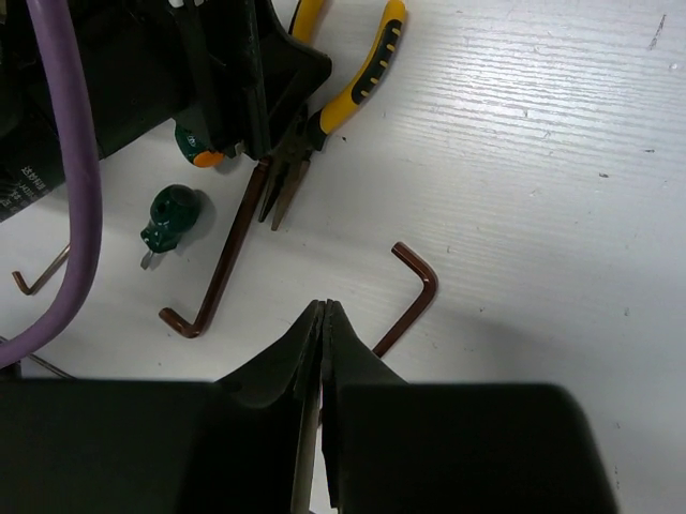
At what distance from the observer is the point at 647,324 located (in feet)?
0.720

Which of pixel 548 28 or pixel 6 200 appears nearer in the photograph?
pixel 6 200

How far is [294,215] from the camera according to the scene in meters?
0.300

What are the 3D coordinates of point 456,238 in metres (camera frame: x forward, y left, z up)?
(0.254, -0.068, 0.015)

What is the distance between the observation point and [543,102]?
221 mm

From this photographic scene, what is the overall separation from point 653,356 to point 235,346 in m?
0.284

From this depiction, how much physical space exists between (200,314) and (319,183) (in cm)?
15.4

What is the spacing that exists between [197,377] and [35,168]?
10.08 inches

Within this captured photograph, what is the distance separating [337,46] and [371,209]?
10.5 centimetres

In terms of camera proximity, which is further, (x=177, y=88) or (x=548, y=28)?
(x=548, y=28)

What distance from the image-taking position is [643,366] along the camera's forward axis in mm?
224

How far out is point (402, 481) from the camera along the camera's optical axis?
0.029 m

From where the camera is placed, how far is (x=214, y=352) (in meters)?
0.358

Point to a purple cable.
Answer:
[64, 161]

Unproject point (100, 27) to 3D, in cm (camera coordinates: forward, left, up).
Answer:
(16.0, 9.4, 9.1)

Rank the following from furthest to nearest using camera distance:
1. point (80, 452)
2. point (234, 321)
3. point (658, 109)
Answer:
point (234, 321)
point (658, 109)
point (80, 452)

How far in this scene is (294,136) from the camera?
278 millimetres

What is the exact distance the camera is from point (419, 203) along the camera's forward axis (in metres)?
0.260
